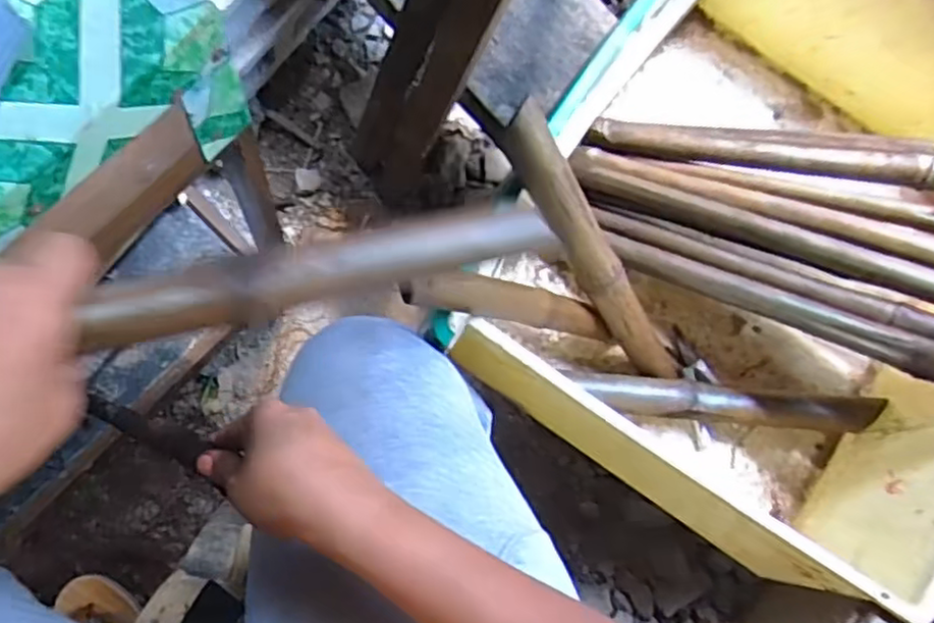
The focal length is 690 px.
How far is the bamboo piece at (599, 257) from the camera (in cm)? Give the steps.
Opposite edges: (517, 112), (660, 378)
True span ≈ 25.8 cm
Apparent span = sqrt((660 - 517)^2 + (378 - 112)^2) = 302 px
Depth = focal length * true span / apparent span = 690 * 25.8 / 302 = 58.9 cm
